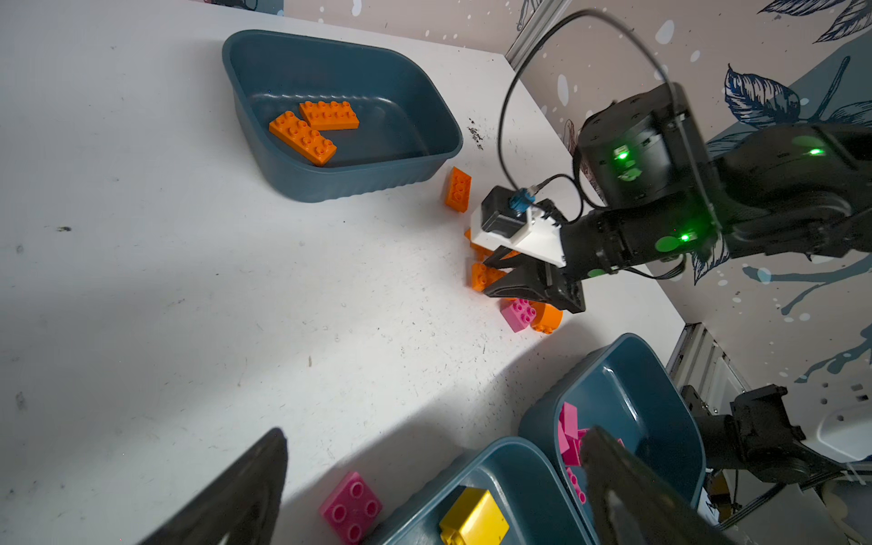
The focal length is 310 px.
Suppose a cable pulls the pink lego @ (x=349, y=509) and the orange brick @ (x=292, y=129) toward the lens at the same speed. Does the orange brick @ (x=292, y=129) arrive first?
no
Which side of the image, right or left, is farther from the orange brick @ (x=292, y=129)?
right
To line the pink brick @ (x=570, y=432) up vertically with the pink lego @ (x=349, y=509) in the picture, must the pink brick @ (x=570, y=432) slide to the left?
yes
If the arm must stay on the far side of the orange brick @ (x=292, y=129) from the pink brick @ (x=570, y=432), which side of the orange brick @ (x=292, y=129) should it be on, right or left?
left
To make 'the pink lego @ (x=349, y=509) is ___ the camera than the pink brick @ (x=570, y=432)' false, which would you put in the blank, closer to or farther from?
farther from
